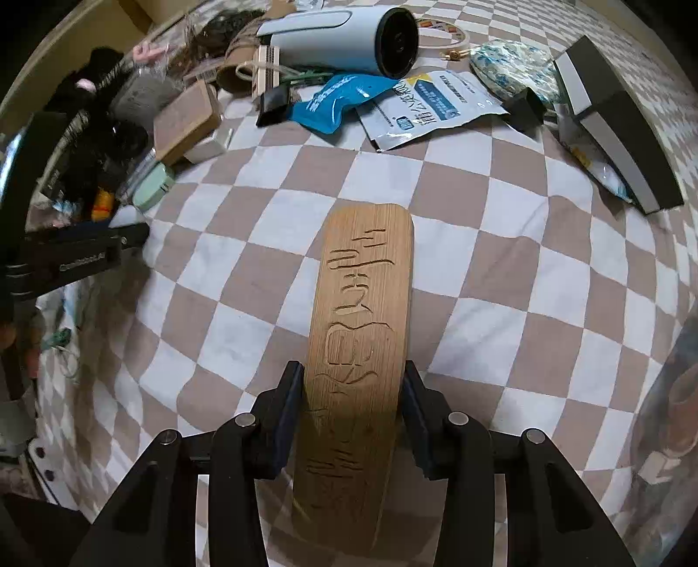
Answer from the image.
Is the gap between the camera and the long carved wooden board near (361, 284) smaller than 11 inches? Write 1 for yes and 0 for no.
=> 1
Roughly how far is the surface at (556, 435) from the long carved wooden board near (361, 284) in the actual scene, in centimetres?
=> 12.7 centimetres
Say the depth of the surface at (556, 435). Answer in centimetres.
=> 9.4 centimetres
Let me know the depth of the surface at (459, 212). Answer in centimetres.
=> 12.6 centimetres
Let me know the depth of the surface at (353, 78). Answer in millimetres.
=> 145 millimetres
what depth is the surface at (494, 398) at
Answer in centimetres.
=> 10.5 centimetres
